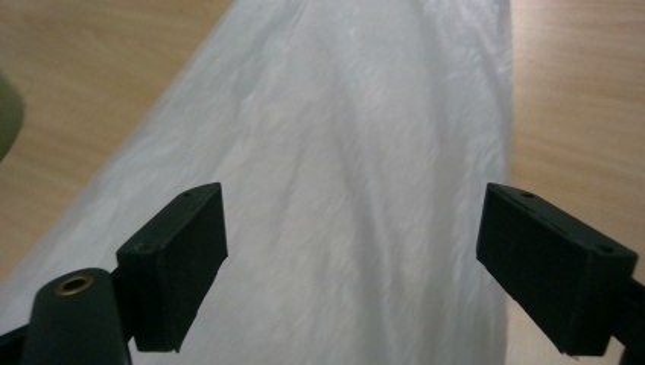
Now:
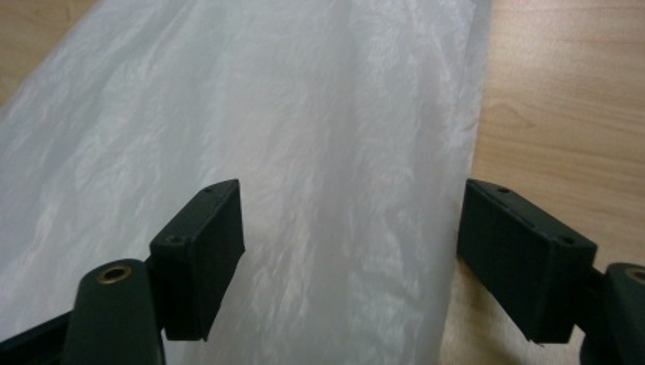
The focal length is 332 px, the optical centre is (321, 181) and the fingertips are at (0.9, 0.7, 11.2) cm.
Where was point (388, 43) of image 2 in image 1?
[448, 32]
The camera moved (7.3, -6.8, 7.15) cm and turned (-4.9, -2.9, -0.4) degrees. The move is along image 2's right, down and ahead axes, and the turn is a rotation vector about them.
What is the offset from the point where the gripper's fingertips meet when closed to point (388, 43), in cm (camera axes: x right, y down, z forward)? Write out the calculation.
Match in image 1: (448, 32)
Lens distortion: small
Without the rotation = (448, 32) rotated by (4.9, 2.9, 0.4) degrees = (475, -6)
Parallax in x = 475 - 388 = 87 px
Pixels from centre = 475 - 321 = 154 px
Depth = (focal length * move right - pixels from centre * move ahead) / parallax = (332 * 7.3 - 154 * 7.15) / 87 = (2423.6 - 1101.1) / 87 = 1322.5 / 87 = 15.2 cm
Right of the camera = (x - centre x) * depth / focal length = (388 - 321) * 15.2 / 332 = 3.1 cm
Down from the camera = (y - centre y) * depth / focal length = (43 - 181) * 15.2 / 332 = -6.3 cm
From the fingertips = (right, down, depth) - fingertips = (3.1, -6.3, 15.2) - (0.9, 0.7, 11.2) = (2.2, -7.0, 4.0) cm
Is that point where the fingertips would close? no
